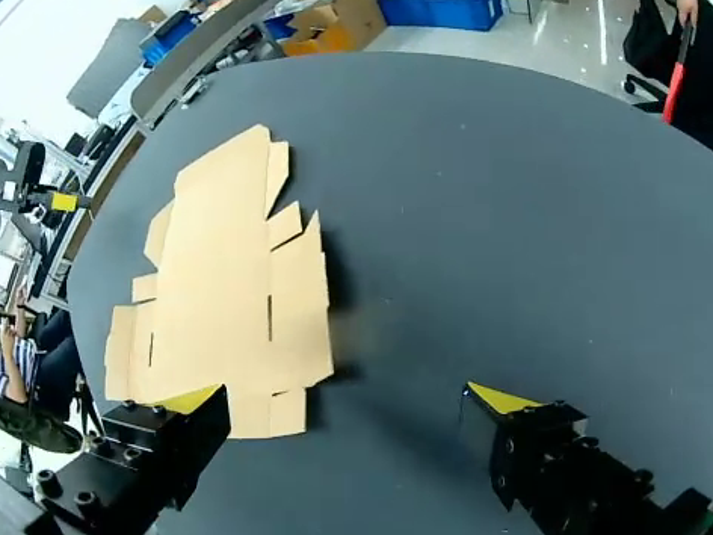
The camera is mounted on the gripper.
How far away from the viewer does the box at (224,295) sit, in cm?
31.3
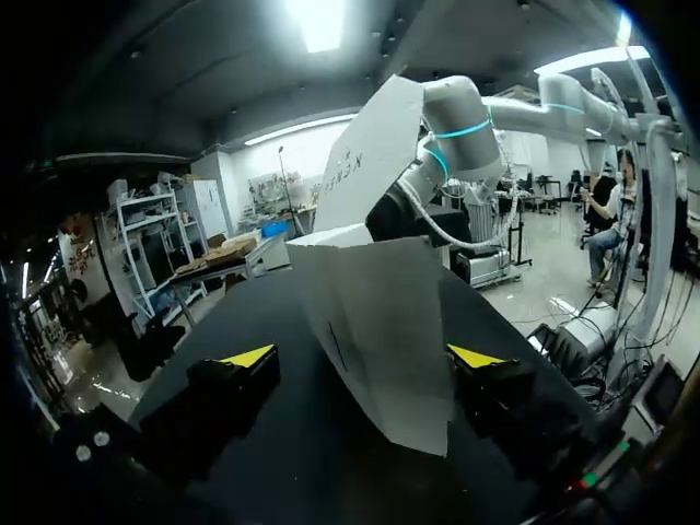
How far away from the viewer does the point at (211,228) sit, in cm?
327.9
